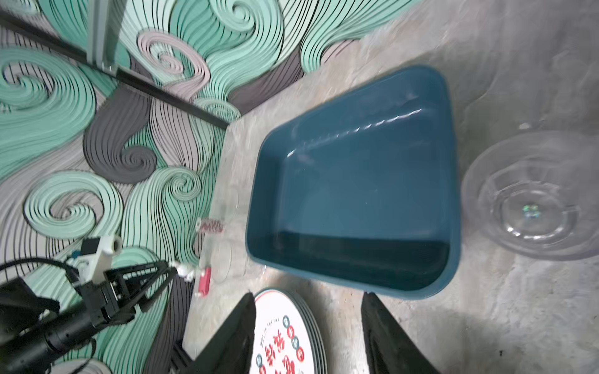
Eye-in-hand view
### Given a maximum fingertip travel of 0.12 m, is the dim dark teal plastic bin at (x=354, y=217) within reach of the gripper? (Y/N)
N

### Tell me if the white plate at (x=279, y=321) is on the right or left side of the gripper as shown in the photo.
left

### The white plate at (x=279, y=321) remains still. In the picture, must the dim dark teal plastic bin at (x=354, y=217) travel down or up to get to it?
down

